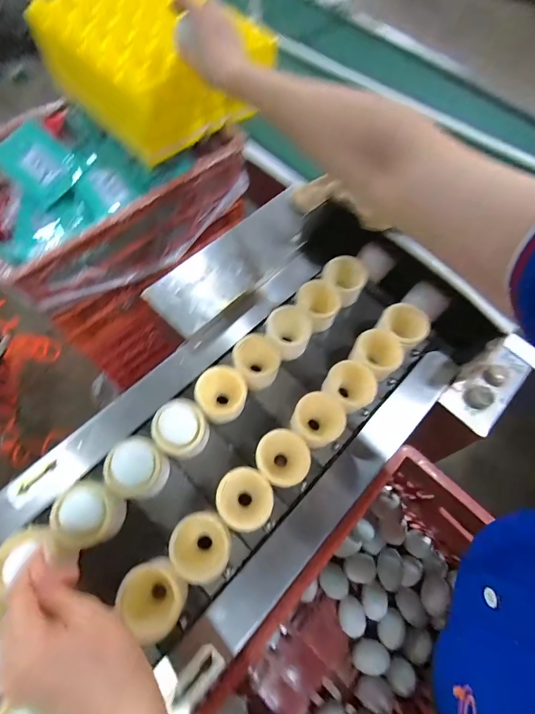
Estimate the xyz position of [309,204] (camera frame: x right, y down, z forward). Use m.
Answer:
(0.071, -0.258, 0.572)

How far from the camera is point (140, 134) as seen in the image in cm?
62.6

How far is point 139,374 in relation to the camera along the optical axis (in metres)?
0.911

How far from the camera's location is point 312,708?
52.3 centimetres

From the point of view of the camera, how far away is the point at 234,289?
0.552 meters

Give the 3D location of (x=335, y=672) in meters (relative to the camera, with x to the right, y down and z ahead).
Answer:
(0.110, 0.505, 0.543)

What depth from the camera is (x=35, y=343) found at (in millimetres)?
1439

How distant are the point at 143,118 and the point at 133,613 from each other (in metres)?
0.727

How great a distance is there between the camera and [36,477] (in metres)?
0.404

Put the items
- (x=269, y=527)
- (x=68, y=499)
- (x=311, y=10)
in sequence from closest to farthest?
(x=68, y=499) < (x=269, y=527) < (x=311, y=10)

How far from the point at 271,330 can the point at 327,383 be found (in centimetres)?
10.9

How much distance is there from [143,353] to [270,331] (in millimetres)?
508

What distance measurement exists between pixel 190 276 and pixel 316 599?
57.4cm

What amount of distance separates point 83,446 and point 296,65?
56.44 inches

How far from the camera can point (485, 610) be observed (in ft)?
0.732

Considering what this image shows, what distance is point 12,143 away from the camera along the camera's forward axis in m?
0.594

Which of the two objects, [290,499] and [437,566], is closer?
[290,499]

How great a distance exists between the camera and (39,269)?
50.2cm

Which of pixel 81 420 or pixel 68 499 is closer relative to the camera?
pixel 68 499

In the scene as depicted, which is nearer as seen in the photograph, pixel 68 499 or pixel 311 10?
pixel 68 499

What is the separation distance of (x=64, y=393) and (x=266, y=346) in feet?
4.162

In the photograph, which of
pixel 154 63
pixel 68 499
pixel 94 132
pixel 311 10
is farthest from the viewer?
pixel 311 10

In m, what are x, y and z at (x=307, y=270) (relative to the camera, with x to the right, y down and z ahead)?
(0.072, -0.157, 0.617)
